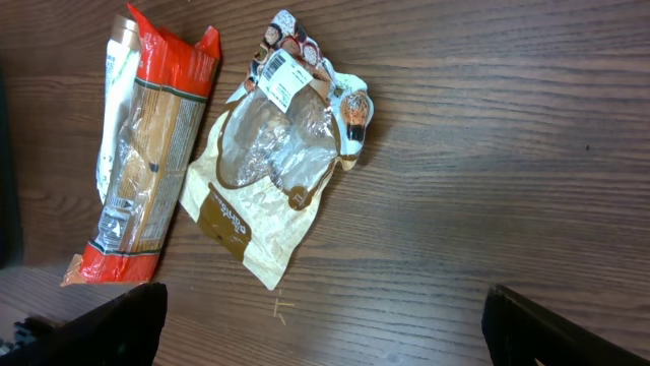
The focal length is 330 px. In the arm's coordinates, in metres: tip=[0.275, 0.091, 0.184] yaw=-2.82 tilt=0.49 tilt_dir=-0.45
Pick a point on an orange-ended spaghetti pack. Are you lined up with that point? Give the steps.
Orange-ended spaghetti pack: at (173, 85)
Going straight down, the gripper lands at: (407, 202)
Offset right in the picture ≈ -0.209 m
Offset up in the picture ≈ 0.103 m
Picture right, in the arm's axes = (cos(yaw), sin(yaw)) = (cos(-2.82), sin(-2.82)) = (-0.949, -0.316)
Picture up, in the arm's axes = (-sin(yaw), cos(yaw)) = (0.316, -0.949)
Move = offset right × picture right + offset up × picture up = -0.209 × (-0.949, -0.316) + 0.103 × (0.316, -0.949) = (0.231, -0.032) m
Target = tip + move = (0.275, 0.091) + (0.231, -0.032) = (0.506, 0.059) m
Length of the move = √(0.231² + (-0.032)²) = 0.233 m
Lined up (within 0.02 m)? 0.233 ≥ 0.02, so no
